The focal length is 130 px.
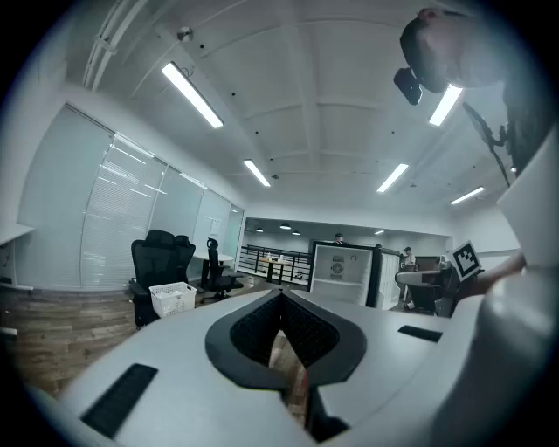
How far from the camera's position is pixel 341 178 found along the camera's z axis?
12.761 ft

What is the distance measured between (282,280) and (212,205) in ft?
10.67

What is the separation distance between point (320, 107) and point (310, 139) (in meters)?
0.83

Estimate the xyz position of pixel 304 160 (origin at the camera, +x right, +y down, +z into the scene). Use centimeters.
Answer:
(71.9, -190.7, 359.8)

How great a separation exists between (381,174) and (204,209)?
501.1 cm

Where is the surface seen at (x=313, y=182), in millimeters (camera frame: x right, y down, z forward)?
(1134, -1473, 4298)

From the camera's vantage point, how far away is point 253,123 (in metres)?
2.56

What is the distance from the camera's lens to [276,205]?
4.66 m

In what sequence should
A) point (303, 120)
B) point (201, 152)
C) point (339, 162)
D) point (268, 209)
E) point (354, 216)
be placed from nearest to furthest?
1. point (303, 120)
2. point (201, 152)
3. point (339, 162)
4. point (354, 216)
5. point (268, 209)

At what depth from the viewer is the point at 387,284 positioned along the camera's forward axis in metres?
0.72

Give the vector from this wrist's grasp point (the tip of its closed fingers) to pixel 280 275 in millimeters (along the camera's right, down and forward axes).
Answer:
(22, 1469, 3723)

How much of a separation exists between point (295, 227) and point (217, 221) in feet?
9.80

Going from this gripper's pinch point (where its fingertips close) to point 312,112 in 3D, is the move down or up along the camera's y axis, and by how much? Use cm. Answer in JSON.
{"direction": "up", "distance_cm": 225.3}

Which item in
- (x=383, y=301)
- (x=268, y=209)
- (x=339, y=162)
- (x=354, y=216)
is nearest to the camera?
(x=383, y=301)

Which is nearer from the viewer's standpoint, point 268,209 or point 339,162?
point 339,162

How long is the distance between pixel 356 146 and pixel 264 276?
4786 millimetres

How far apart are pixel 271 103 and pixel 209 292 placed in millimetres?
4040

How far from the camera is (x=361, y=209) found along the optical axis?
3.79 m

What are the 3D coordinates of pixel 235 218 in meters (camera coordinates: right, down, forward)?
(-1.571, -0.228, 4.525)

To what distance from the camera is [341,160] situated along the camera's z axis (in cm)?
324.4

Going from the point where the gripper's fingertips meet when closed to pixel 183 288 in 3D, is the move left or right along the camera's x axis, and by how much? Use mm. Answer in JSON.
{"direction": "left", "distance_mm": 953}

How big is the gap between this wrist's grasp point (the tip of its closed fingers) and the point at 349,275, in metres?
1.07

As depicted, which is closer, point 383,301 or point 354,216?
point 383,301

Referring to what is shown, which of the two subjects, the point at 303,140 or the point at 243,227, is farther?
the point at 243,227

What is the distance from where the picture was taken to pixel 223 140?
2.90 meters

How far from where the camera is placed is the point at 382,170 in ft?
10.22

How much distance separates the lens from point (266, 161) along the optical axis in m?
3.85
